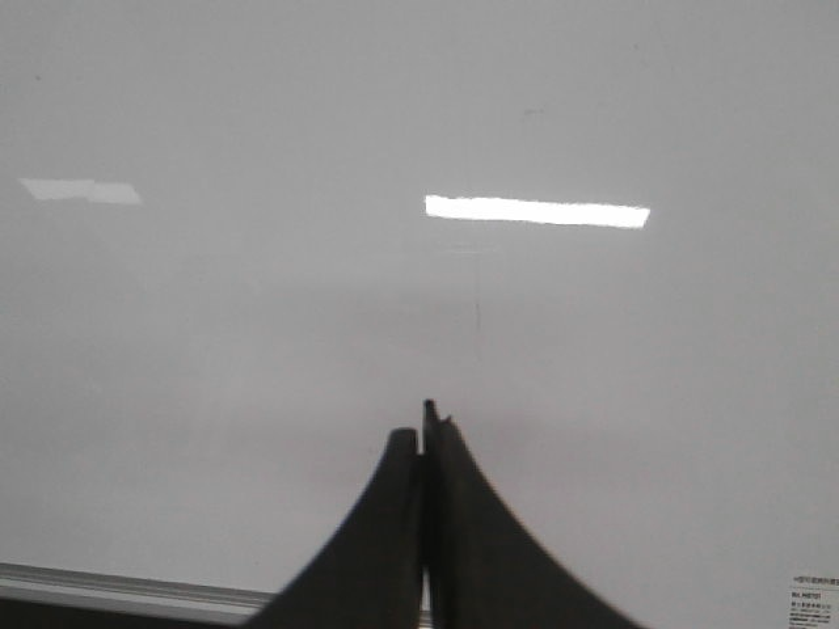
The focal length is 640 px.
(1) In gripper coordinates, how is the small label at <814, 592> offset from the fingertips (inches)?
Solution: 7.4 right, then 6.8 down, then 5.8 forward
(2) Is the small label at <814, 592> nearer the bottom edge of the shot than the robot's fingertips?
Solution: yes
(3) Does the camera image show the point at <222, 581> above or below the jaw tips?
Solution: below
